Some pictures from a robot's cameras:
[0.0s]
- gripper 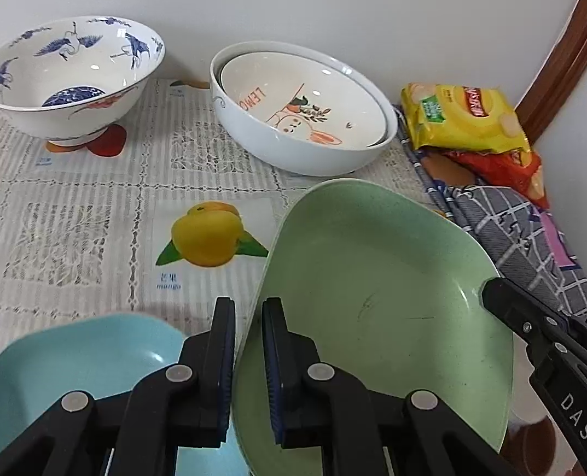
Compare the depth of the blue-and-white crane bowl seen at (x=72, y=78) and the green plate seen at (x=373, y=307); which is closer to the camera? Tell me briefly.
the green plate
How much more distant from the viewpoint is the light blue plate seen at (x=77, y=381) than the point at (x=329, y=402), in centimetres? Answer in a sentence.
My estimate is 9 cm.
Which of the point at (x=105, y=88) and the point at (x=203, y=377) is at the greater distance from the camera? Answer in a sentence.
The point at (x=105, y=88) is farther.
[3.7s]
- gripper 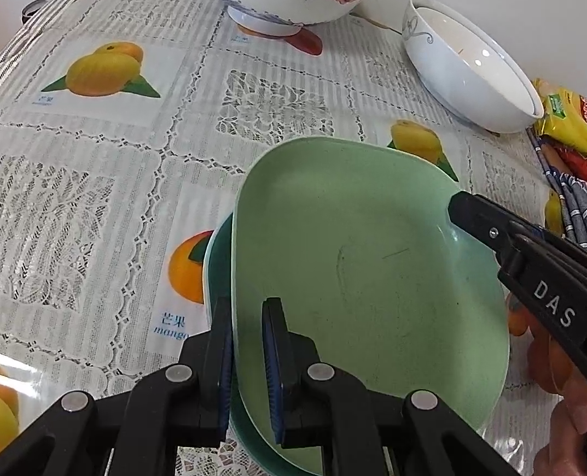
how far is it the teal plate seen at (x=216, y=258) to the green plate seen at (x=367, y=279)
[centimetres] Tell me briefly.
Looks like 8 cm.
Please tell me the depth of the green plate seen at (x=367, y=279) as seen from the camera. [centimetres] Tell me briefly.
Looks like 17 cm.
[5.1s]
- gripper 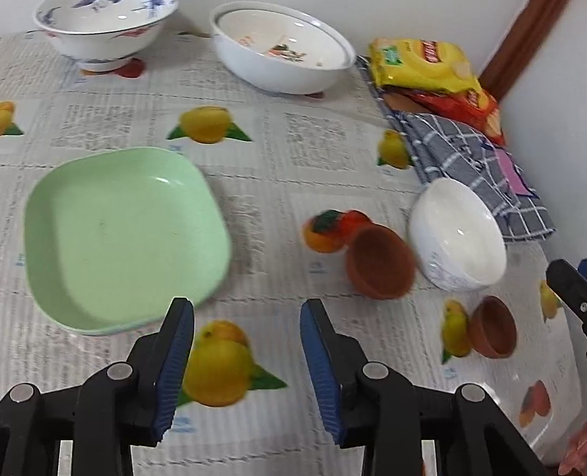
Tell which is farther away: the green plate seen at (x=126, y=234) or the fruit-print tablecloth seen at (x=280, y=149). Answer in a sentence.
My answer is the fruit-print tablecloth.
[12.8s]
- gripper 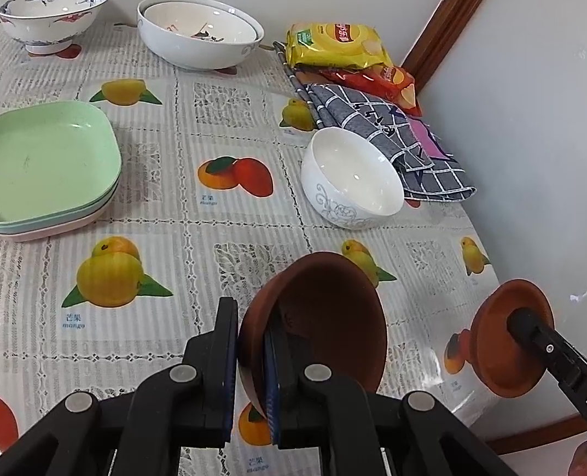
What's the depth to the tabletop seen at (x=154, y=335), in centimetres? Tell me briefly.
Estimated at 23 cm.
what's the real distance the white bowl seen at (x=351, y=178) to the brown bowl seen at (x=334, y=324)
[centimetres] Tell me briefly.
Around 28 cm, point to point.
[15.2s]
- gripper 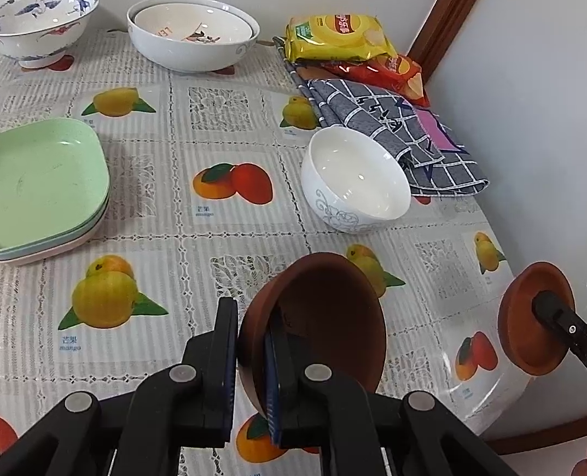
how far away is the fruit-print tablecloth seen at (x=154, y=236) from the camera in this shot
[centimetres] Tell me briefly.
27 cm.
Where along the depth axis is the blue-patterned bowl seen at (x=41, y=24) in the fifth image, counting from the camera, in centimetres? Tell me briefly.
Roughly 33 cm.
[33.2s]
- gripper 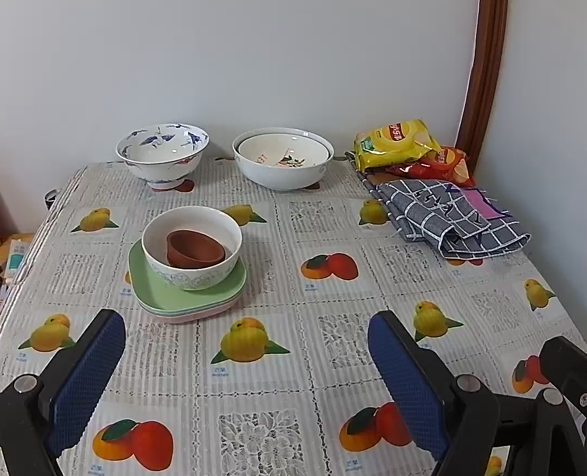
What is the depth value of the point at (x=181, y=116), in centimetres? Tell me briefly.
Close to 65 cm.
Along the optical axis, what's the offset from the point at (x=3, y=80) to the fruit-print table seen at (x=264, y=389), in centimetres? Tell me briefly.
Close to -15 cm.
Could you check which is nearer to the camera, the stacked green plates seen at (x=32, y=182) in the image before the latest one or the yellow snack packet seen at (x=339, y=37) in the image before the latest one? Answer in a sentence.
It's the stacked green plates.
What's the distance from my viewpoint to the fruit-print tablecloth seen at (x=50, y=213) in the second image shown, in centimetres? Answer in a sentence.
It's 14 cm away.
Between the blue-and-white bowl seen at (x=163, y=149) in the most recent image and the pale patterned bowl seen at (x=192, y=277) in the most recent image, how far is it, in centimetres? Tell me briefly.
Just about 40 cm.
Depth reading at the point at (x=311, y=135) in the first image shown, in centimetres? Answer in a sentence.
Its depth is about 35 cm.
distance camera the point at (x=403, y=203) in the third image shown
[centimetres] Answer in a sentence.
I'd say 38 cm.
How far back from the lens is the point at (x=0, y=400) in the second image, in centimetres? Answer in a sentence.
The point at (x=0, y=400) in the second image sits about 10 cm away.
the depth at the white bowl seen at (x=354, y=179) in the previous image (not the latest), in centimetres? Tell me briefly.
Estimated at 38 cm.
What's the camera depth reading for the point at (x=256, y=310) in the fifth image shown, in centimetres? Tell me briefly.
About 11 cm from the camera.
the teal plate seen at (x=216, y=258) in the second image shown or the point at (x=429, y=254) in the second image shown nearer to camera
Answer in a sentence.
The teal plate seen at (x=216, y=258) in the second image shown is nearer the lens.
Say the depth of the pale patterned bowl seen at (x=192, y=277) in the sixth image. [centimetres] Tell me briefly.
36 cm.
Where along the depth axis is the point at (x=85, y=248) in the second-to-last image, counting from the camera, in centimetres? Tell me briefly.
Approximately 24 cm.
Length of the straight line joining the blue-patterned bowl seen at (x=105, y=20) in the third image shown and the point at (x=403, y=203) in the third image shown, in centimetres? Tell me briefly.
Looks like 46 cm.
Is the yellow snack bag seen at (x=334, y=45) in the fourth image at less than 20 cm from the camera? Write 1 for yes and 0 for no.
0
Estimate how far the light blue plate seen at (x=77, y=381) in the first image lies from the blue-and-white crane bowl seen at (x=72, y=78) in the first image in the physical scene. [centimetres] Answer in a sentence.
It comes to 30 cm.
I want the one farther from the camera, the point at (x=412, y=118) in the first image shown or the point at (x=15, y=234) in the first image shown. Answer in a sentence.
The point at (x=412, y=118) in the first image shown is more distant.
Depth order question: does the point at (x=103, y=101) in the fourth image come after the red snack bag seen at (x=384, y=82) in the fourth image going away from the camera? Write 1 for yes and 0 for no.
0
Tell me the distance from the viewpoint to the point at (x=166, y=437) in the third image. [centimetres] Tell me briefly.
18 cm from the camera.
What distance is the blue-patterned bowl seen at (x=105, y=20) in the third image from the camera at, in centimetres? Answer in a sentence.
I'd say 34 cm.
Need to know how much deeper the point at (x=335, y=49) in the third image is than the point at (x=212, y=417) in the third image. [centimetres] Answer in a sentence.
I'd say 22 cm.
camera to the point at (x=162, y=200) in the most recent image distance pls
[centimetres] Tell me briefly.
Somewhere near 57 cm.
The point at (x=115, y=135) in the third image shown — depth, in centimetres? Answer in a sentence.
It's 28 cm away.
